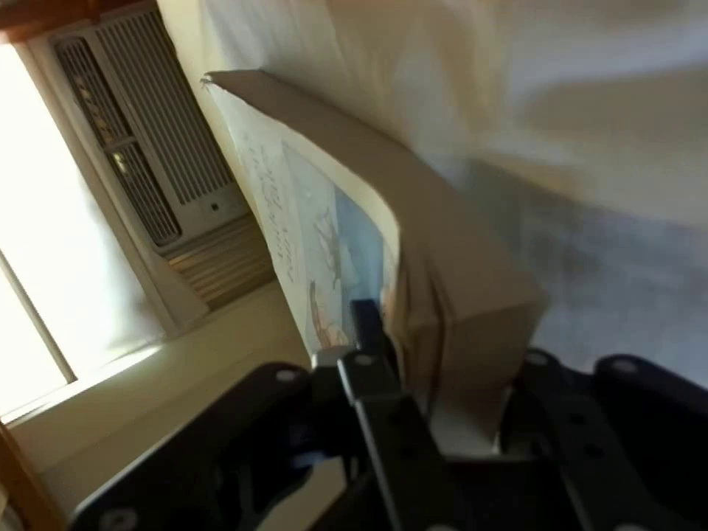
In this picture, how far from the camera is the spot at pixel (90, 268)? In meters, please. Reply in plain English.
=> From the viewpoint of this photo, the spot at pixel (90, 268) is 1.029 meters away.
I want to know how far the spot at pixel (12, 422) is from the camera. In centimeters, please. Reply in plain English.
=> The spot at pixel (12, 422) appears at a camera distance of 98.4 centimeters.
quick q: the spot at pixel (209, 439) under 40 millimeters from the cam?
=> No.
